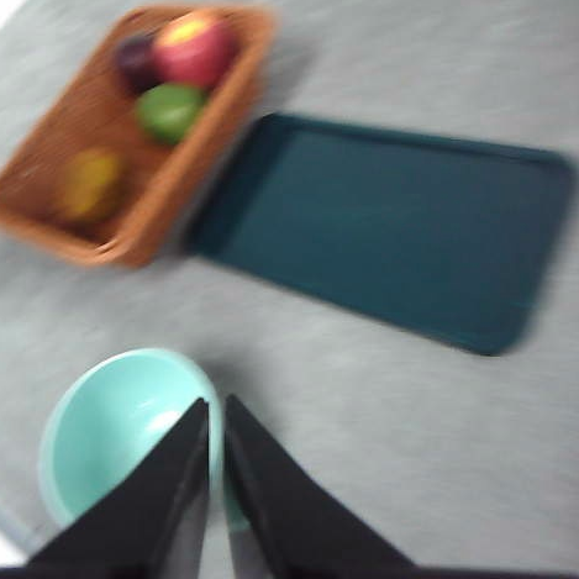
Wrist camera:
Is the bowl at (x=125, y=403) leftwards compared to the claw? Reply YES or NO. YES
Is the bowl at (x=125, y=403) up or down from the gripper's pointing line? down
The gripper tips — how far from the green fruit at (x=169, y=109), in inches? 16.3
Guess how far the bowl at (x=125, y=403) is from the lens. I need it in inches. 15.8
